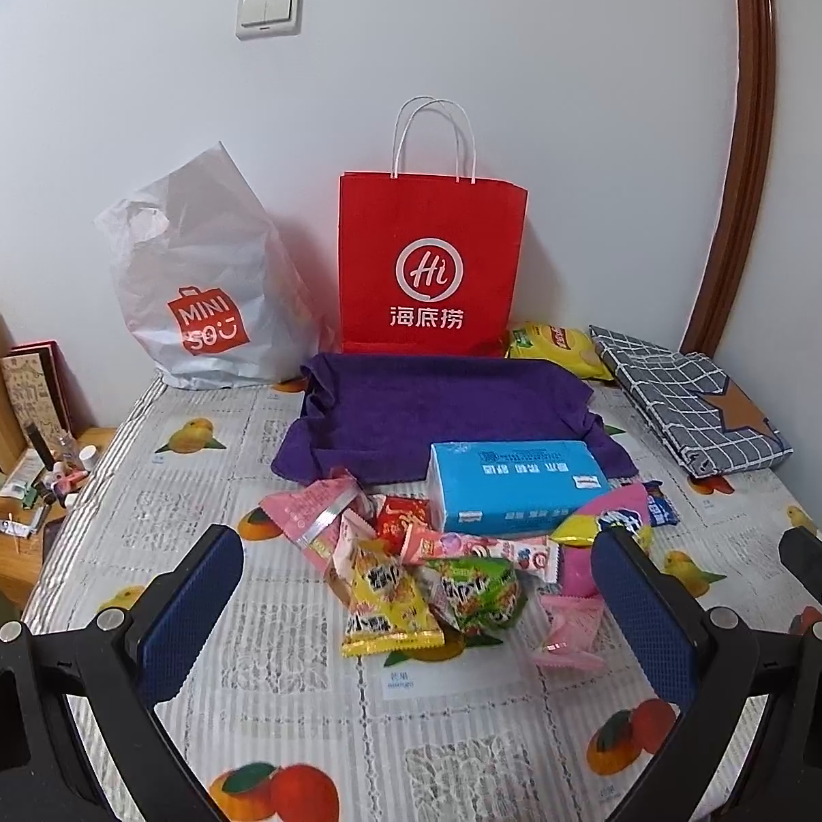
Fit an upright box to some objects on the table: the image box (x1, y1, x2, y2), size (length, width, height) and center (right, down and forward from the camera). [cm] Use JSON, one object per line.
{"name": "blue box", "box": [427, 440, 611, 536], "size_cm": [15.5, 7.5, 5.9], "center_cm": [9.2, 7.8, 35.4]}

